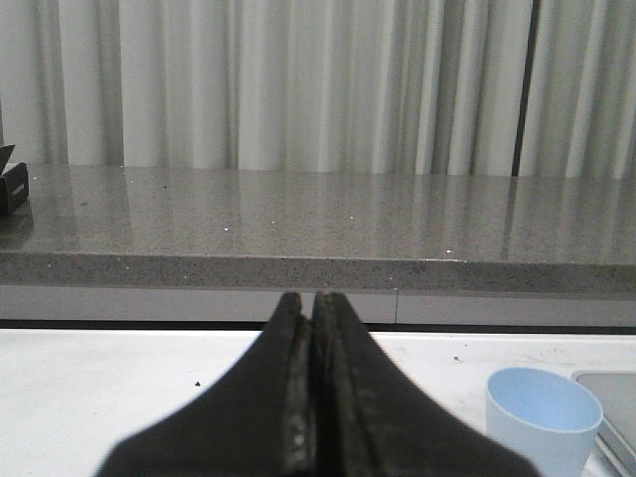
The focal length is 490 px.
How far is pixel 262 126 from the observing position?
1152 mm

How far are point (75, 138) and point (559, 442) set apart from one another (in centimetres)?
111.5

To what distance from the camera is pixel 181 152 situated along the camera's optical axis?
1.16 m

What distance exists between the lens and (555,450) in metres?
0.32

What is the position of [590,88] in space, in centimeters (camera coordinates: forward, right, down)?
(116.3, 64.3, -30.1)

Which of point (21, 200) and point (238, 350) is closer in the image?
point (238, 350)

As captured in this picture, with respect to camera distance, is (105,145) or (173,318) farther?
(105,145)

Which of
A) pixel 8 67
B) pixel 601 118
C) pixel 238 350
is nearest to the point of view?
pixel 238 350

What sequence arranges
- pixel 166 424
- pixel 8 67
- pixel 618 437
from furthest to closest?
pixel 8 67 > pixel 618 437 > pixel 166 424

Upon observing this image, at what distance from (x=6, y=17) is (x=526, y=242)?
1.11m

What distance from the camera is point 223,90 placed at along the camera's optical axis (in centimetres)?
113.0

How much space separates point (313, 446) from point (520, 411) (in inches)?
14.53

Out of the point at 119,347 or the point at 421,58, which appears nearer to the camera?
the point at 119,347

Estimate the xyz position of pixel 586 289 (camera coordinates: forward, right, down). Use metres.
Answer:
(0.594, 0.324, 0.089)

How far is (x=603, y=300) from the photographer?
0.60 meters

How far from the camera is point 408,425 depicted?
0.07 metres

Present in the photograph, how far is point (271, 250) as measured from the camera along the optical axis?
604 mm

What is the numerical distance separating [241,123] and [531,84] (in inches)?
27.34

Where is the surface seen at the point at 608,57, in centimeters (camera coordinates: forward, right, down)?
(115.4, 68.1, -37.4)

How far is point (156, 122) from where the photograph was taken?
1125mm

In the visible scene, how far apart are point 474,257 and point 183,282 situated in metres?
0.35

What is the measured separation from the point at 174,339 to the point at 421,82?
0.86 meters

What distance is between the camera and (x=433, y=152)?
1.23 m
